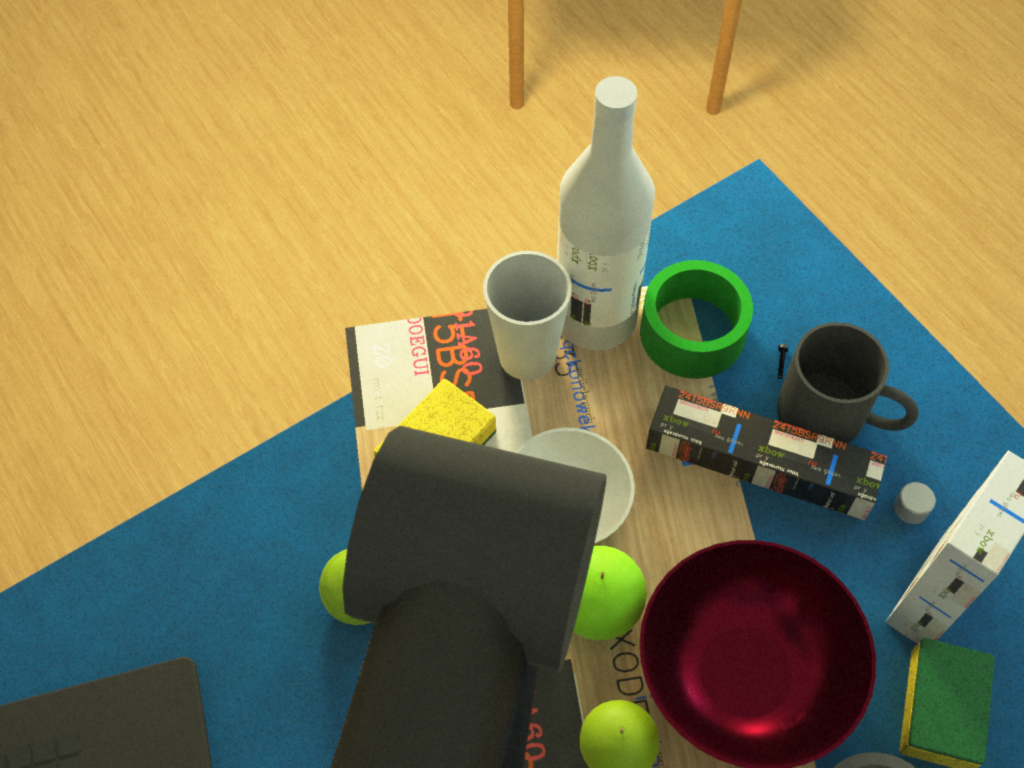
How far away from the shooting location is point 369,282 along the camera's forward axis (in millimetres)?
2242

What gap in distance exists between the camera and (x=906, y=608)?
977 mm

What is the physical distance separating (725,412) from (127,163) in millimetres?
1655

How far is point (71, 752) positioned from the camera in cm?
96.4

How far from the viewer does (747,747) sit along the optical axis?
37.48 inches

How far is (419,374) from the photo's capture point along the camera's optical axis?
1.136 m

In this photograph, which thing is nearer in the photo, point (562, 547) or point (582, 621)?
point (562, 547)

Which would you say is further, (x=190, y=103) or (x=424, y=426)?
(x=190, y=103)

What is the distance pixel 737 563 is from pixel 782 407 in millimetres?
163

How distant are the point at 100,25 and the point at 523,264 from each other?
5.960ft

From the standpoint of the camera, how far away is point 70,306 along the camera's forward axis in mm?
2224

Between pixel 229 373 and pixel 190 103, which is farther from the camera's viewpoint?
pixel 190 103

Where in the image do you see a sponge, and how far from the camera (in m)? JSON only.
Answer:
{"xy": [947, 704], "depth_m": 0.954}

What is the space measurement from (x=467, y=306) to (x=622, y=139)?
1.300m

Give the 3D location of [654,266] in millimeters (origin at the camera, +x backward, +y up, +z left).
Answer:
(-1190, 111, -135)

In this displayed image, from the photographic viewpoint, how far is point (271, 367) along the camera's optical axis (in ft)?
7.084

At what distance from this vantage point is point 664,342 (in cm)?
109.8

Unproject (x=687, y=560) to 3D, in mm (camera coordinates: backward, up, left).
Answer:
(-980, -138, -137)
